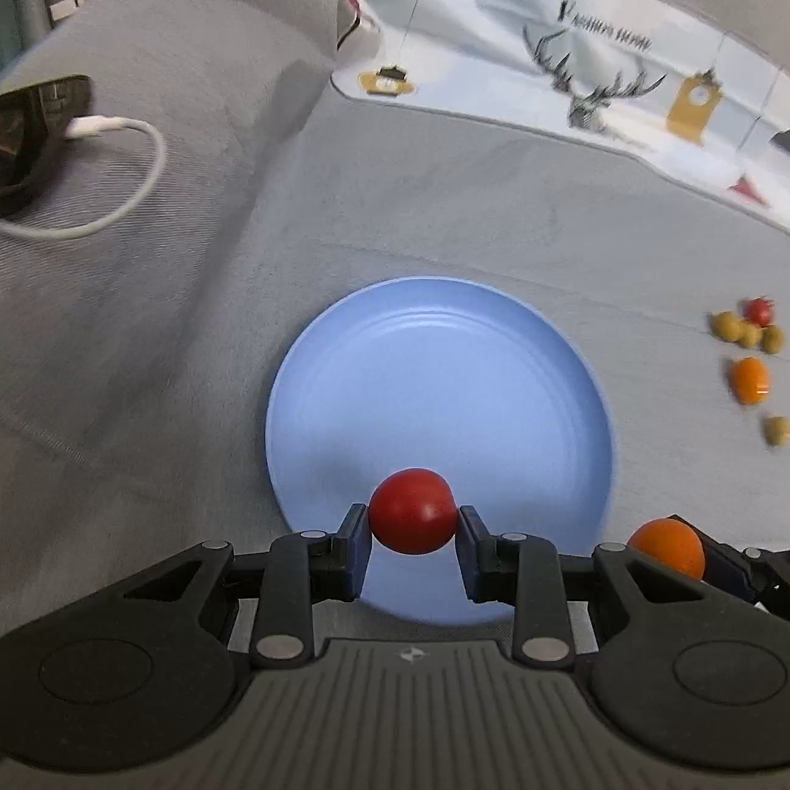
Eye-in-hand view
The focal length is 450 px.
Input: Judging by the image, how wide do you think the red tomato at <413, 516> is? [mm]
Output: 27
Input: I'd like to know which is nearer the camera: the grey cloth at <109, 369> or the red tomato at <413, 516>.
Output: red tomato
